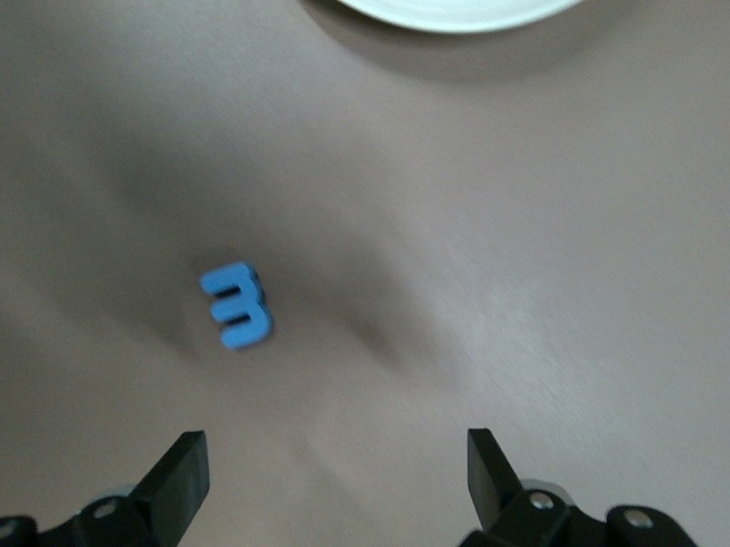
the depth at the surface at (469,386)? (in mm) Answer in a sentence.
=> In this image, the depth of the surface at (469,386) is roughly 216 mm.
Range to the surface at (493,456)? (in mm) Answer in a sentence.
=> The camera sees the surface at (493,456) at a depth of 127 mm.
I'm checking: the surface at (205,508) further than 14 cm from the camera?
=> yes
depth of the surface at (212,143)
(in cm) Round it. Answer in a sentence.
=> The camera sees the surface at (212,143) at a depth of 21 cm.
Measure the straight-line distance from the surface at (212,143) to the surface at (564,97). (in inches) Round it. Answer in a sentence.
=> The straight-line distance between the surface at (212,143) and the surface at (564,97) is 6 in.
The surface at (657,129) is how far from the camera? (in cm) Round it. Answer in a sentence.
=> The z-distance from the camera to the surface at (657,129) is 20 cm.
